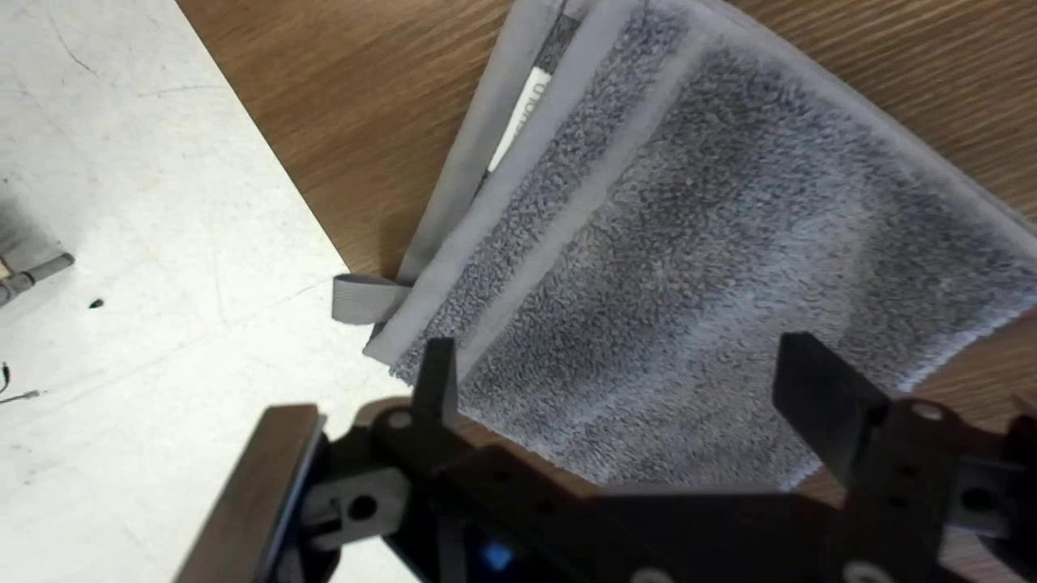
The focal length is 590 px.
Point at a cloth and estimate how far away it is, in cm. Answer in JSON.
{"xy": [714, 209], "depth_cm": 18.0}
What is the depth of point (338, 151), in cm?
22.5
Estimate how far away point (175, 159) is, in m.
1.005
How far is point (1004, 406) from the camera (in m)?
0.222
